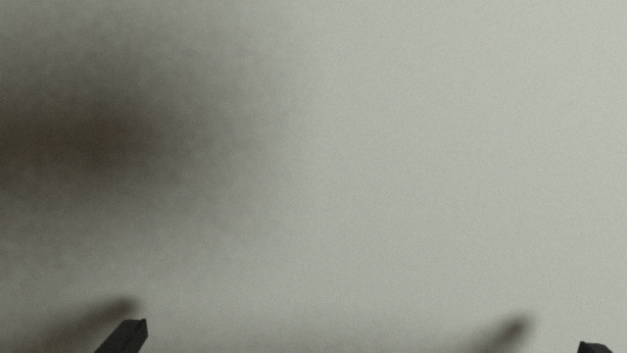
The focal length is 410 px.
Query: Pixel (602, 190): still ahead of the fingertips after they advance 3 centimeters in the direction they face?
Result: no
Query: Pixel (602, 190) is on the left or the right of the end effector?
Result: right
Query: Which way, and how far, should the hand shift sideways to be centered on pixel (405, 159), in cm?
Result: right 1.1
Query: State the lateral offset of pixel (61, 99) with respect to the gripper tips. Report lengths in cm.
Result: left 7.4
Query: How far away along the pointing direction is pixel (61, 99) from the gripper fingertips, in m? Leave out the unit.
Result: 0.016
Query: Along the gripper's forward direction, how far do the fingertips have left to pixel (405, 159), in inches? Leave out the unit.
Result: 0.7
